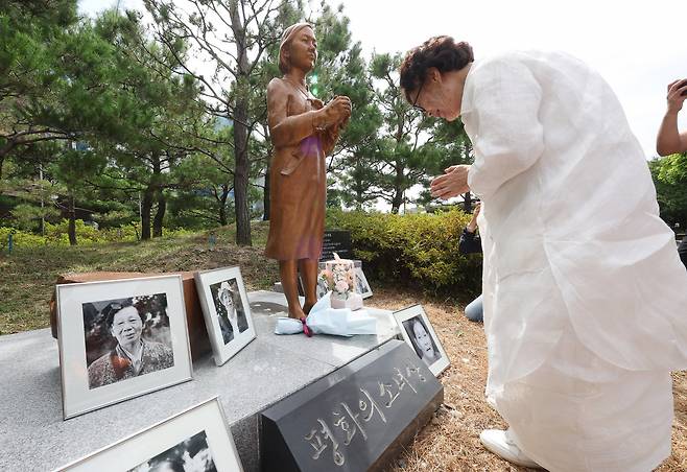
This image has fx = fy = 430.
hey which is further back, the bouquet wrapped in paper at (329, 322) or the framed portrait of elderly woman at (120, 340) bouquet wrapped in paper
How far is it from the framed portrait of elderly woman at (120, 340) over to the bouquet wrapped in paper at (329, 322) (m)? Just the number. 0.937
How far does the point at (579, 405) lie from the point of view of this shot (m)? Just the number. 1.283
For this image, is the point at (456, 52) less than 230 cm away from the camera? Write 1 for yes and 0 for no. 1
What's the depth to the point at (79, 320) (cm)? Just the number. 138.8
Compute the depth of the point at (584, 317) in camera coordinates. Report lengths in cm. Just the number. 122.9
